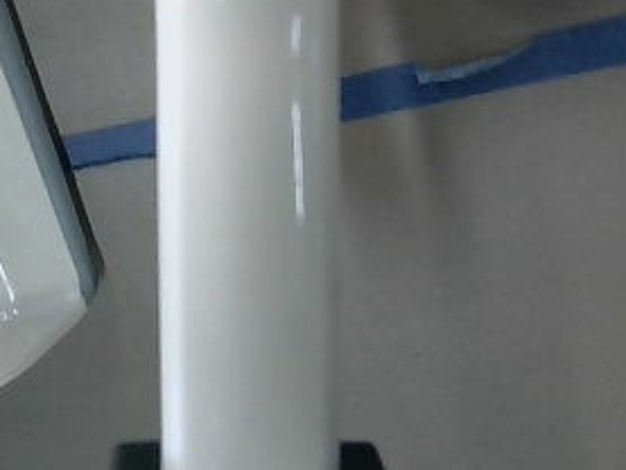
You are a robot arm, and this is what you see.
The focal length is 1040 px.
- distance camera to the spot at (143, 96): 21.4 cm.
- closer one (the spot at (541, 441), the spot at (328, 125)): The spot at (328, 125).
- deeper object, the spot at (401, 251) vs the spot at (579, 3): The spot at (401, 251).
- the spot at (392, 211) depth: 22.3 cm.
- the spot at (509, 209) observed depth: 22.0 cm.
